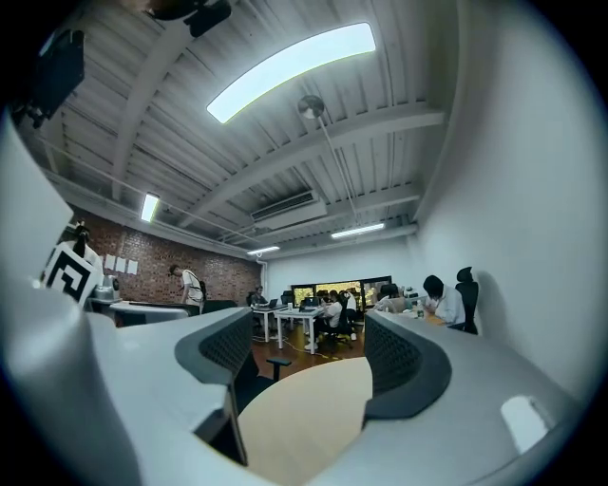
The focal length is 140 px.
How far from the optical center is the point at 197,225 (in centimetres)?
335.7

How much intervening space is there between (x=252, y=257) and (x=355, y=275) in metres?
3.65

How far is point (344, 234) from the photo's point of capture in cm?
302.8

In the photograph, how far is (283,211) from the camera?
259.1cm

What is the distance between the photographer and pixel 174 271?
2.03m

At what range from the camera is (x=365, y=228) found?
284.0cm

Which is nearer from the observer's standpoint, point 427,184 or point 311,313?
point 427,184

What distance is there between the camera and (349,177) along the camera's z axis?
2.22 metres

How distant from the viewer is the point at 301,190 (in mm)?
2534

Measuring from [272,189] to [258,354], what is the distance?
2996 millimetres

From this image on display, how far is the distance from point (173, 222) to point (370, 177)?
15.614ft

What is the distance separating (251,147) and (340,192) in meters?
1.71

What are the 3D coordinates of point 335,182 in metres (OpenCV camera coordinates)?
(0.500, -1.004, 2.348)

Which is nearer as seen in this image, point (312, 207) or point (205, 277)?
point (312, 207)

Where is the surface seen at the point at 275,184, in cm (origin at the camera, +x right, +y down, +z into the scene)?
(-52.5, -96.4, 233.2)

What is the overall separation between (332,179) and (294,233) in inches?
94.78

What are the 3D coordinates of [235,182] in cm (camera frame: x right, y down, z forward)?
(-104.9, -85.6, 189.8)

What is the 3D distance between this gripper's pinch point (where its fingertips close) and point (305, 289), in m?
4.91

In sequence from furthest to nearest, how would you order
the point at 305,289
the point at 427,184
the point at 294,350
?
the point at 305,289, the point at 294,350, the point at 427,184

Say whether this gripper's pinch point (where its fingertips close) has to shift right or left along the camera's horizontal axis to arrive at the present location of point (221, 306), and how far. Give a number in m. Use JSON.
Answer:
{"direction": "left", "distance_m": 0.753}

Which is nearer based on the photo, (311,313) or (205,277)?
(311,313)

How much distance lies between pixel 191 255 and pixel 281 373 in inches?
143.22

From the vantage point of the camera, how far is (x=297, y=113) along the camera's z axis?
48.85 inches

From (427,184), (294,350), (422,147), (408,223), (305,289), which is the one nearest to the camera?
(422,147)

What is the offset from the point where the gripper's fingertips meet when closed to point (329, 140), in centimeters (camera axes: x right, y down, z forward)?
(22.3, -102.7, 110.4)

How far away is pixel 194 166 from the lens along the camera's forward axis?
5.579ft

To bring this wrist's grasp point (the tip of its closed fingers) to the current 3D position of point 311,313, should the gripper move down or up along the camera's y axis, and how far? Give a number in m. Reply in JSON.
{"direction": "down", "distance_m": 1.259}
